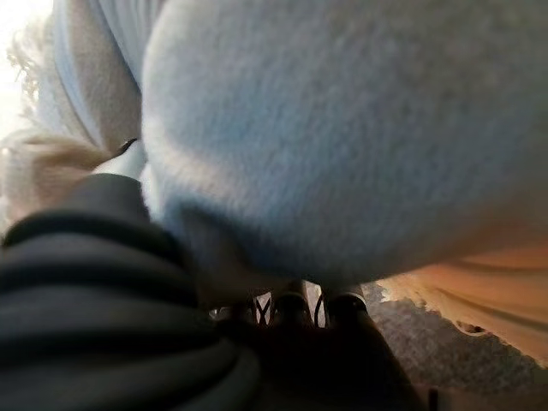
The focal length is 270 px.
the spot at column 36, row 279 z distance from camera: 4.6 cm.
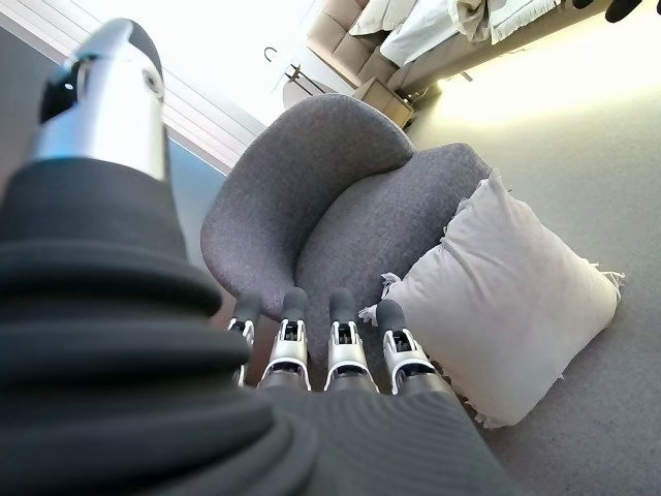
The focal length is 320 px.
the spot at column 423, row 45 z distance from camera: 184.5 cm.
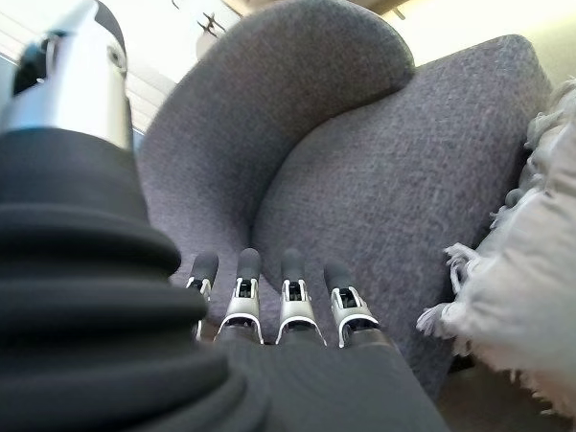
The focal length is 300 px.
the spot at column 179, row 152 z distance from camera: 82.0 cm.
